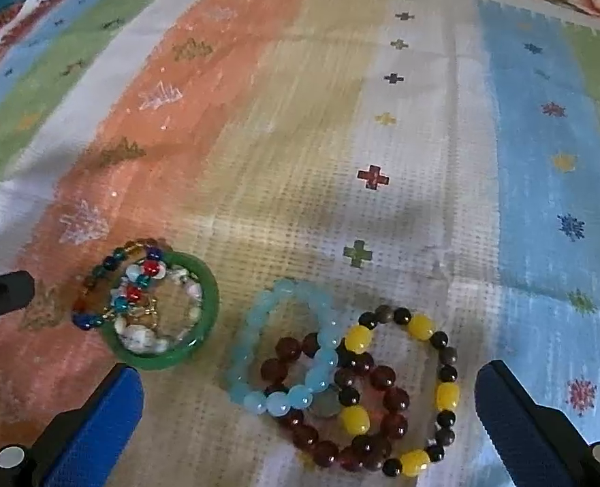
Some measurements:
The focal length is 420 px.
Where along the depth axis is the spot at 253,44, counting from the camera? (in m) 0.364 m.
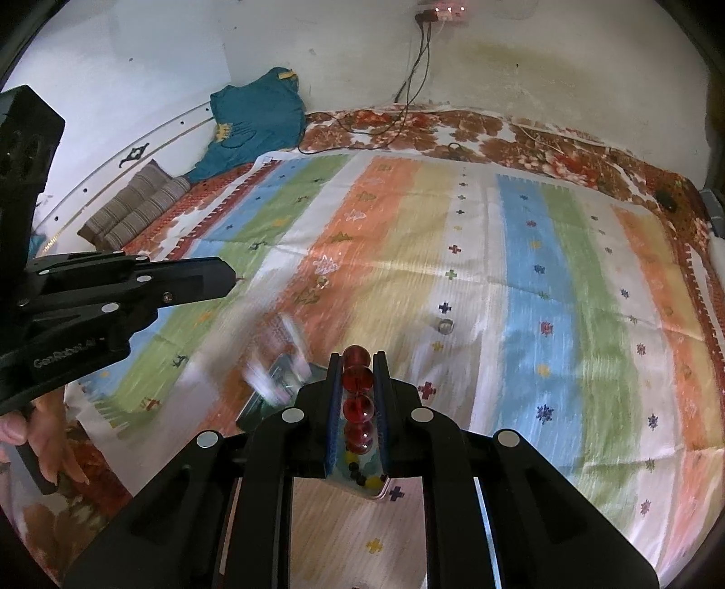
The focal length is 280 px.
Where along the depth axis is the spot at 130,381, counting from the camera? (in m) 0.306 m.
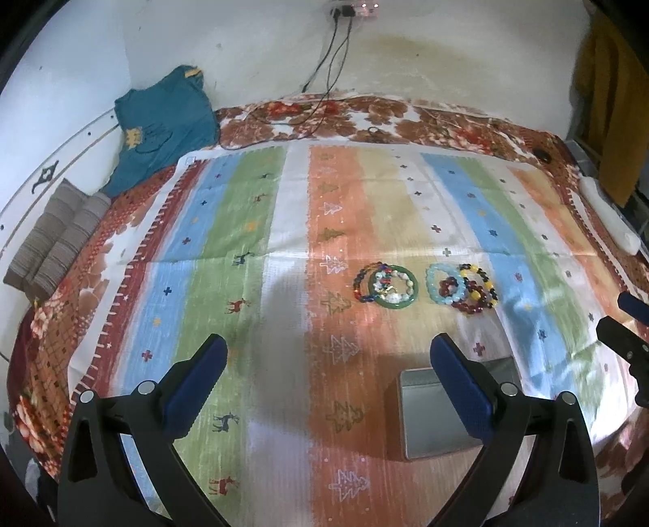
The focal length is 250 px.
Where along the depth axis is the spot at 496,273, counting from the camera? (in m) 0.365 m.
